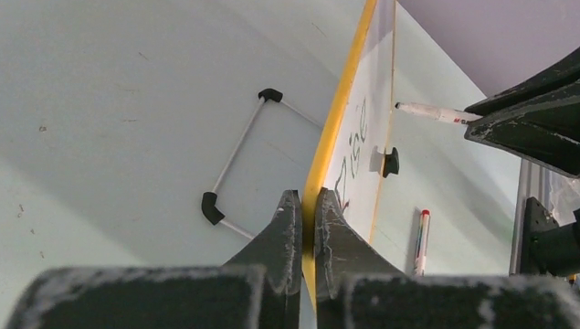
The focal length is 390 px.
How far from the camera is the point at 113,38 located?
347mm

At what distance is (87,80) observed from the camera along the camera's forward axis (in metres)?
0.319

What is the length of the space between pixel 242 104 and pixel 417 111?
182mm

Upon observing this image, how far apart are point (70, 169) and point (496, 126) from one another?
0.958 ft

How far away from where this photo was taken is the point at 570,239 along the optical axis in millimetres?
480

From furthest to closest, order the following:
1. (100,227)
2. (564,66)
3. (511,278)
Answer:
(100,227)
(564,66)
(511,278)

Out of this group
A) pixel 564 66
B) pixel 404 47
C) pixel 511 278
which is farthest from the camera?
pixel 404 47

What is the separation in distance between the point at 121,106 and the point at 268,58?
0.566ft

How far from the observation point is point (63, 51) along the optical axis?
12.59 inches

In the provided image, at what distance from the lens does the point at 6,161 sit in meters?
0.267

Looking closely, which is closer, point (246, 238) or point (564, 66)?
point (564, 66)

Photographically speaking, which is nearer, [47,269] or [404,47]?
[47,269]

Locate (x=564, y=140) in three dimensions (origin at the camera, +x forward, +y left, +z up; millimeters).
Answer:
(244, -180, 16)

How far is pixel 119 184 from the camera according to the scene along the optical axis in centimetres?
29.5

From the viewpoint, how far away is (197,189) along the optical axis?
12.74 inches

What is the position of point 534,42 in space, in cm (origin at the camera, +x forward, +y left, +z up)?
(63.9, -42.2, 21.0)

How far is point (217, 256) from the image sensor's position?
30.7cm

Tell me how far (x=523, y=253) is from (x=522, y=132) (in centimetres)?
33.8

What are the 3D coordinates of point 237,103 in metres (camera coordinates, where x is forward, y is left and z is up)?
(0.384, 0.050, 0.059)

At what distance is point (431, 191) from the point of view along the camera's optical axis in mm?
480

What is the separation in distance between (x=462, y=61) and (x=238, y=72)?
50.4 cm

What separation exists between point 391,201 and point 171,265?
0.806 ft

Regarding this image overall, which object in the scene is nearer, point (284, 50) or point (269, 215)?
point (269, 215)
